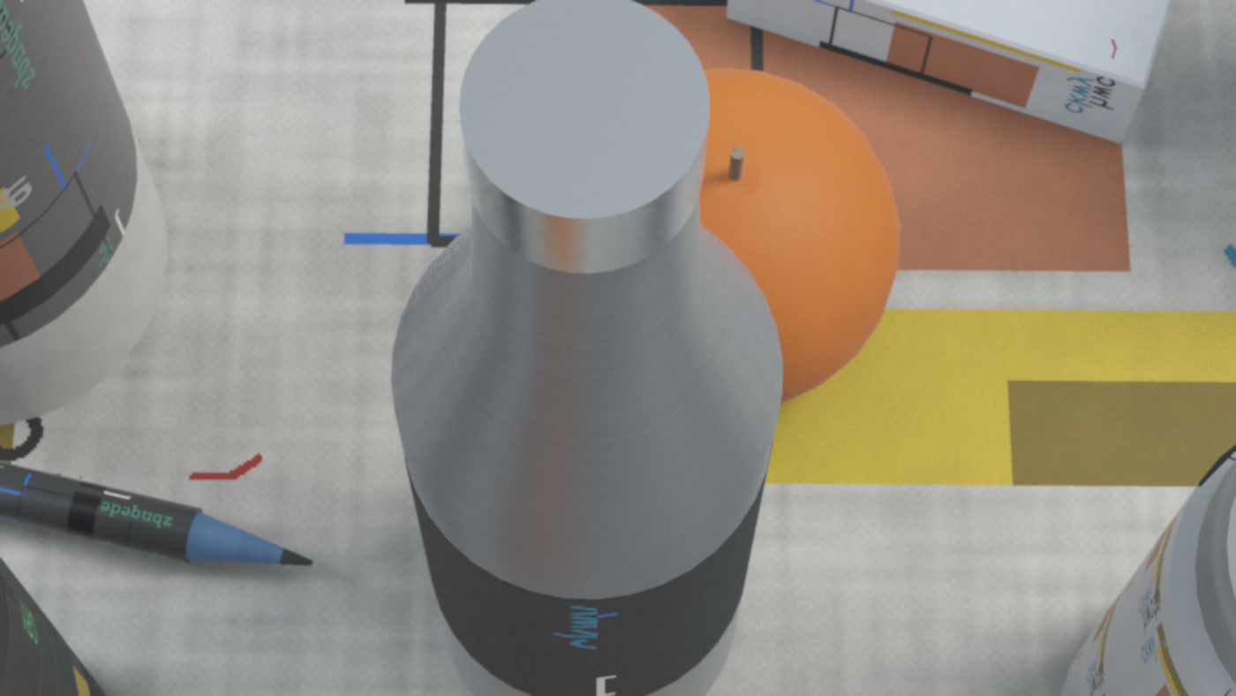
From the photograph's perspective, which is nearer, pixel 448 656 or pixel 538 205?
pixel 538 205

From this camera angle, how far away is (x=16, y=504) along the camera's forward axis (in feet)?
1.72

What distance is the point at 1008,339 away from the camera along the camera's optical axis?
55.0 cm

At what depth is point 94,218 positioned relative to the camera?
49.4 cm

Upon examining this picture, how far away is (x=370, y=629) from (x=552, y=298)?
208 millimetres

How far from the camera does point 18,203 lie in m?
0.46

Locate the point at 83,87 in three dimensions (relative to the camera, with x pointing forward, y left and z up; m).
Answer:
(0.465, 0.095, 0.046)

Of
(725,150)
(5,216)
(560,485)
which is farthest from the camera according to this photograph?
(725,150)

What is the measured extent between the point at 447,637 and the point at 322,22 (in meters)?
0.15

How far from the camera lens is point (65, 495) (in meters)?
0.52

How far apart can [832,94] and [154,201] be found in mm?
148

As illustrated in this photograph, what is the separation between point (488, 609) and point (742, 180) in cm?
10.5

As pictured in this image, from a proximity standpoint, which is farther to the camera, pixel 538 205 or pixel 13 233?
pixel 13 233

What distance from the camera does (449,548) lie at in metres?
0.42

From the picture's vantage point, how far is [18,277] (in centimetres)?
48.3

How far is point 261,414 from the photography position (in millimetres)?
543

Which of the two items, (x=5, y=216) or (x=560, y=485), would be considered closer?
(x=560, y=485)

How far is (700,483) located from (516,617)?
6.0 centimetres

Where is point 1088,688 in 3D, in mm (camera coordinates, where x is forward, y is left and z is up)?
(483, -87, -63)

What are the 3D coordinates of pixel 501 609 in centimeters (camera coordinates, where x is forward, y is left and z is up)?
(43.0, 1.9, -4.3)

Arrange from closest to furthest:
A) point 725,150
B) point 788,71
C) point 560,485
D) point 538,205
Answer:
point 538,205 < point 560,485 < point 725,150 < point 788,71

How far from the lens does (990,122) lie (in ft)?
1.86
